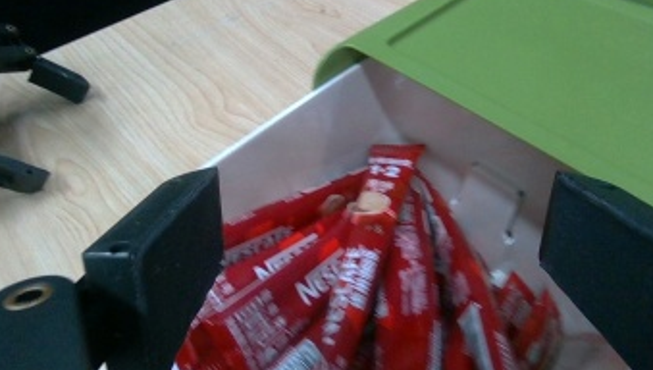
Query: What's the distance from my viewpoint to the spot at pixel 185,274? Report lengths in centimeters. Format: JSON
Result: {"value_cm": 7.9}
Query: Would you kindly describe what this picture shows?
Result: An open white box holding a pile of red Nescafé sachets sits on a light wooden surface, with its green lid tilted back and black gripper jaws on either side.
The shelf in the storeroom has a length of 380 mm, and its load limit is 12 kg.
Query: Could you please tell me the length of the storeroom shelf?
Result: The storeroom shelf is 380 mm long.
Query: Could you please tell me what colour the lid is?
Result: Green
Query: So which is further, the red snack packets located at 391,291 or the white box located at 318,141? Format: JSON
Result: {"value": "white box"}
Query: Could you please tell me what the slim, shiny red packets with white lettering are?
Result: They are Nescafé coffee sachets.
